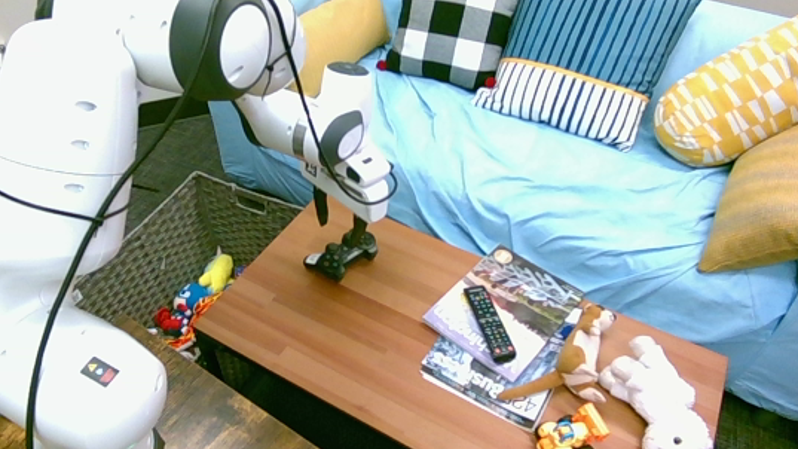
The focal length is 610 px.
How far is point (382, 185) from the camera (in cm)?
104.0
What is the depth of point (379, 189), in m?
1.04
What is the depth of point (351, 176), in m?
1.02
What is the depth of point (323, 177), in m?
1.11
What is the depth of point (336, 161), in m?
0.93
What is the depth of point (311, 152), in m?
0.92
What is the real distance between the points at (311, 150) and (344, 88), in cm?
11.1
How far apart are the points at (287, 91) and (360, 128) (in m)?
0.23
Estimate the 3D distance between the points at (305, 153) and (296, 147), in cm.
1.6
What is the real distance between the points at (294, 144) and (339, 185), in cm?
18.2
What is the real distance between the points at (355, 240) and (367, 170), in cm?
17.9
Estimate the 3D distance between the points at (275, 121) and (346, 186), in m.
0.20
